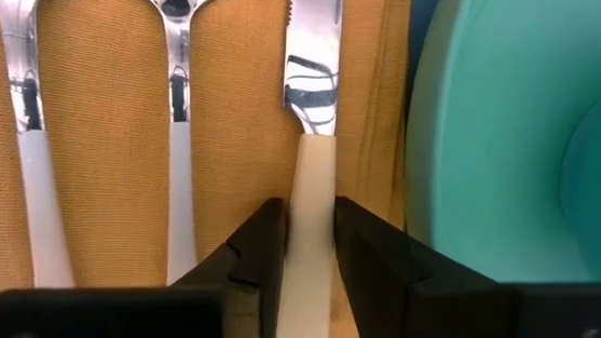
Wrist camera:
1. The mustard cloth napkin at (108,123) left of the gripper?
yes
2. what correction lines the end effector up with the white-handled steel knife at (314,111)? horizontal and vertical
Use inches.
right: 0.1 inches / up: 1.3 inches
3. In the eye-in-hand camera, how far vertically is the mustard cloth napkin at (108,123) from the gripper's approach line? Use inches.
up: 1.3 inches
